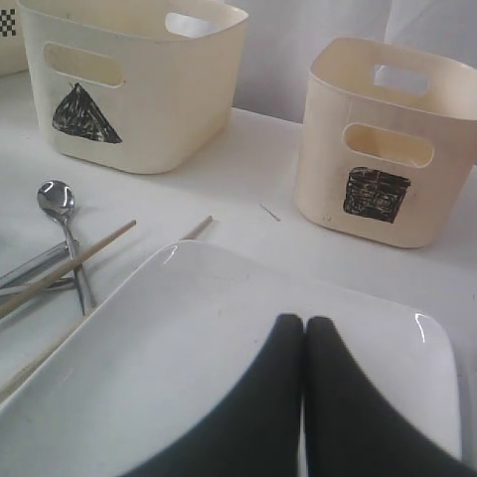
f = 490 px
### In which direction and by how much should the end effector translate sideways to align with the square plate at x=186, y=339, in mm? Answer in JSON. Count left as positive.
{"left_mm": 78}

### Does the TCP fall short of the square plate at x=186, y=339 after 400 mm along its heading? Answer in JSON.
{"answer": false}

